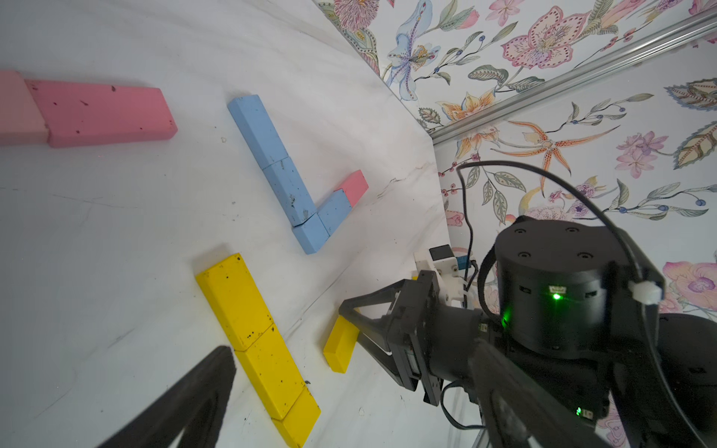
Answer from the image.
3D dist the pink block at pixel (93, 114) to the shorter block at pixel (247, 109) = 10.6 cm
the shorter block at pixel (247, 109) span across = 3.0 cm
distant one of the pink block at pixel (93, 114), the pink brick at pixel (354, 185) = the pink brick
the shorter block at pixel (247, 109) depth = 22.6 cm
